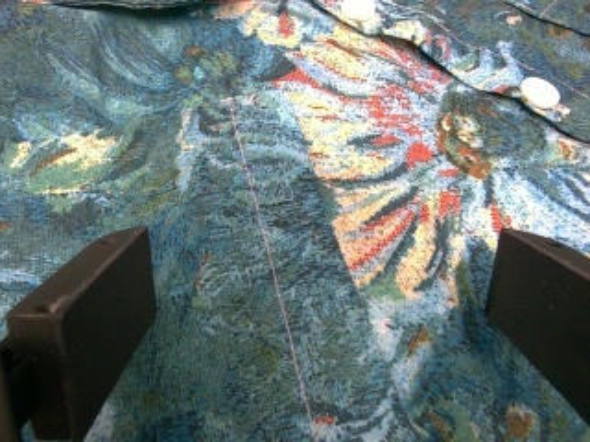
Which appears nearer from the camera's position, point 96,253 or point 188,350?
point 96,253

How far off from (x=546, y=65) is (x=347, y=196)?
0.398 feet

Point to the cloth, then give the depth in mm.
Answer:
(292,185), 145 mm

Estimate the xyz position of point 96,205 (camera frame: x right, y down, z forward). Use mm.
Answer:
(-69, -5, 137)

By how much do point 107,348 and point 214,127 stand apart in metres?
0.10

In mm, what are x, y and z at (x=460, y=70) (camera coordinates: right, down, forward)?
(73, -67, 179)

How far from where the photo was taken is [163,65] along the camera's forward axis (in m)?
0.17

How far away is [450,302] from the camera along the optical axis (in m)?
0.13

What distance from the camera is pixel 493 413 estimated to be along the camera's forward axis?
0.11m

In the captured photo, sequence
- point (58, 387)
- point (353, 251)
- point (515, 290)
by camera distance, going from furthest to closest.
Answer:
point (353, 251) > point (515, 290) > point (58, 387)

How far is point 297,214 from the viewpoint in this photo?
0.14 metres

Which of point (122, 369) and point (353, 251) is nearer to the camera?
point (122, 369)

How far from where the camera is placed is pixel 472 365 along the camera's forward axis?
0.385 feet

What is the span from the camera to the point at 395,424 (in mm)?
109

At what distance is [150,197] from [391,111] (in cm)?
10.1

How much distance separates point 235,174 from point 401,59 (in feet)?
0.31

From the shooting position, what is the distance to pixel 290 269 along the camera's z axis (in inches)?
5.08

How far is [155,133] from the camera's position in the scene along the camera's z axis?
6.06 inches
